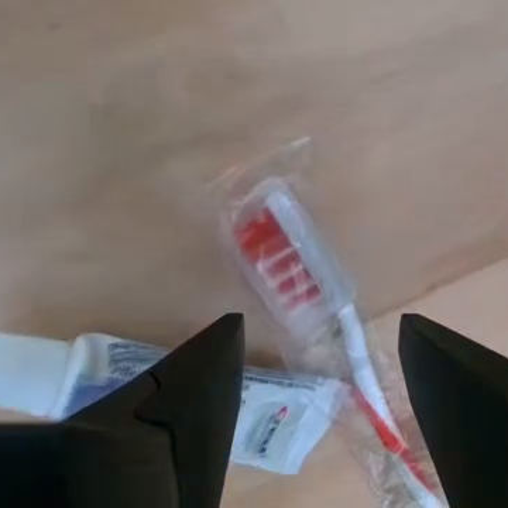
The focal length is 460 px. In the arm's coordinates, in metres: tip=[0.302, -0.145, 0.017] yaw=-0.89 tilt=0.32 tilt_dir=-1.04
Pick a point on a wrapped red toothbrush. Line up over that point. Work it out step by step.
Wrapped red toothbrush: pixel (301, 305)
Spot straight below the gripper: (304, 310)
Gap right in the picture ≈ 0.000 m
Gap up in the picture ≈ 0.001 m
Picture right, in the arm's axes = (cos(yaw), sin(yaw)) = (cos(-0.89), sin(-0.89)) = (0.629, -0.777)
Picture up, in the arm's axes = (-sin(yaw), cos(yaw)) = (0.777, 0.629)
Move = gap right · picture right + gap up · picture up = 0.000 · (0.629, -0.777) + 0.001 · (0.777, 0.629) = (0.001, 0.001) m
New position = tip + move = (0.302, -0.145) + (0.001, 0.001) = (0.303, -0.144) m
Length of the move = √(0.001² + 0.001²) = 0.001 m
Lined up before the move (within 0.02 m)? 0.001 < 0.02, so yes
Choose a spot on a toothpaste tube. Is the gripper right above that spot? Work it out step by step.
Toothpaste tube: pixel (96, 370)
Spot straight below the gripper: (304, 310)
Gap right in the picture ≈ -0.051 m
Gap up in the picture ≈ 0.000 m
Picture right, in the arm's axes = (cos(yaw), sin(yaw)) = (cos(-0.89), sin(-0.89)) = (0.629, -0.777)
Picture up, in the arm's axes = (-sin(yaw), cos(yaw)) = (0.777, 0.629)
Move = gap right · picture right + gap up · picture up = -0.051 · (0.629, -0.777) + 0.000 · (0.777, 0.629) = (-0.032, 0.040) m
New position = tip + move = (0.302, -0.145) + (-0.032, 0.040) = (0.270, -0.105) m
Length of the move = √((-0.032)² + 0.040²) = 0.051 m
Lined up (within 0.02 m)? 0.051 ≥ 0.02, so no
